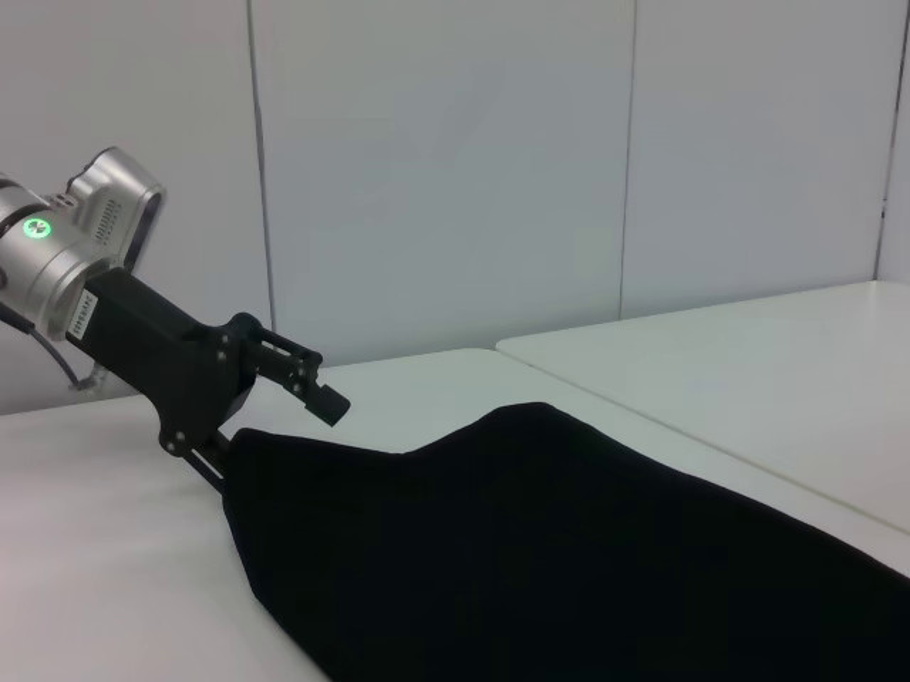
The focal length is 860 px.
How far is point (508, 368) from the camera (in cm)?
78.8
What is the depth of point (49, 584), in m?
0.43
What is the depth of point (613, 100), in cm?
90.1
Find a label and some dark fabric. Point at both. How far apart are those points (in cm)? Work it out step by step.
Label: pixel (87, 301), depth ≈ 49.1 cm
Dark fabric: pixel (522, 547), depth ≈ 45.2 cm
Difference across the image ≈ 27.6 cm
Depth difference = 49.1 − 45.2 = 3.9 cm
Distance = √(difference across the image² + depth difference²) = √(27.6² + 3.9²) = 27.9 cm
